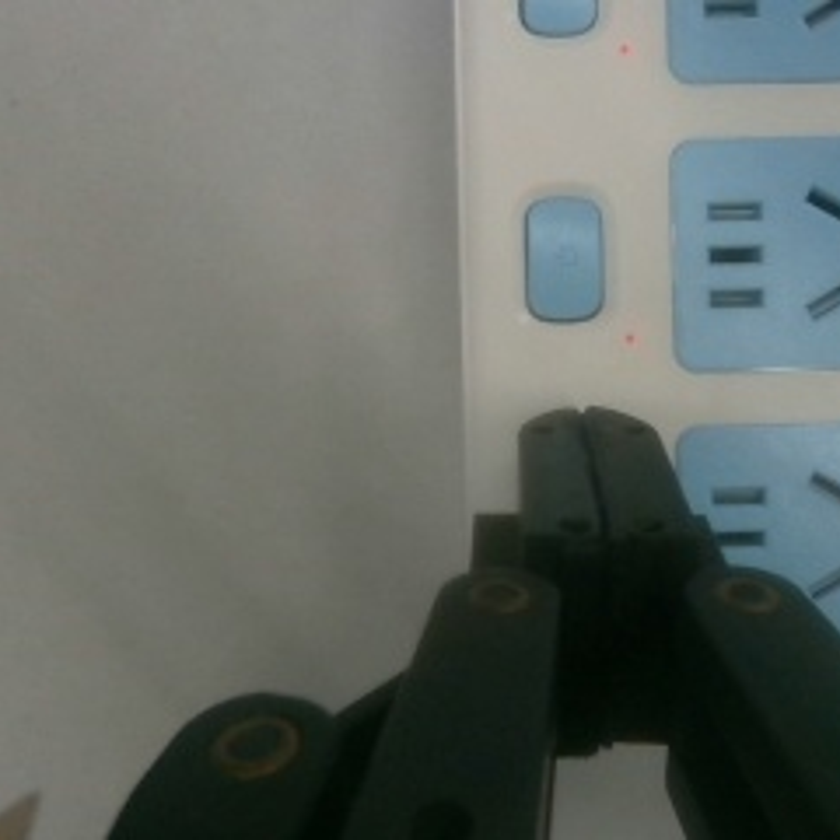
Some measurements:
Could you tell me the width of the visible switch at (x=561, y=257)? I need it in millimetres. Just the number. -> 11
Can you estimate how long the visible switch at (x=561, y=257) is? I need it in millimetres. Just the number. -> 18
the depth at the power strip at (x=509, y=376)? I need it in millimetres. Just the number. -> 114
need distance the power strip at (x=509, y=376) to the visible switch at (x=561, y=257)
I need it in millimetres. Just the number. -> 19
